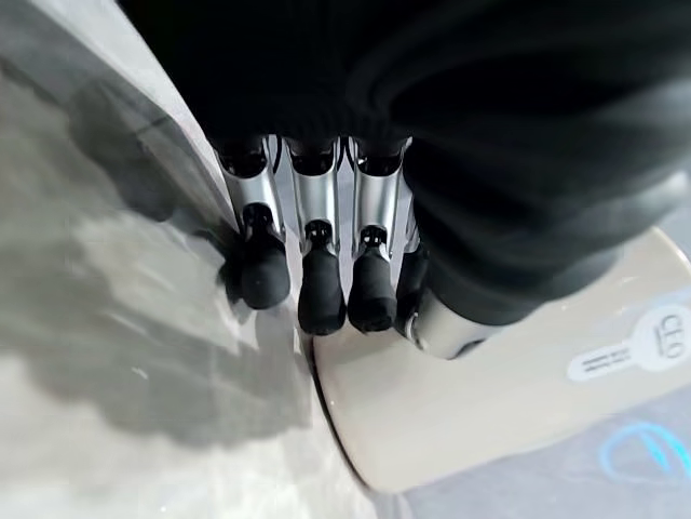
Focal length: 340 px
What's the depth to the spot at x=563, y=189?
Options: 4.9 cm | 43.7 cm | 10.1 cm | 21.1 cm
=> 4.9 cm
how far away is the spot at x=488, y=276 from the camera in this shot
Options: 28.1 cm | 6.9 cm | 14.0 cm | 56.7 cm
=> 6.9 cm
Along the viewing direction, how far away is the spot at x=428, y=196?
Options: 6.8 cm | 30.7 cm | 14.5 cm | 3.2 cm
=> 6.8 cm
